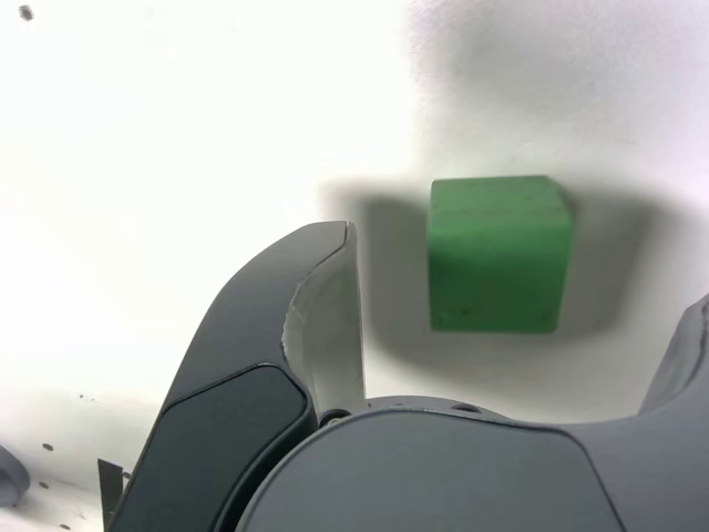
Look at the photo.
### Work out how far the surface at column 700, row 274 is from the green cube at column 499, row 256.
9.7 centimetres.

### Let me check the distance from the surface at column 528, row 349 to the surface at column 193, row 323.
16.5 centimetres.

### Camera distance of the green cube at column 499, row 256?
11.9 centimetres.

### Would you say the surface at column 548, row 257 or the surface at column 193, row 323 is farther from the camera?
The surface at column 193, row 323.

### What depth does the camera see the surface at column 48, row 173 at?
19.2 centimetres.

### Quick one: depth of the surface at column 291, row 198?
17.5 centimetres.

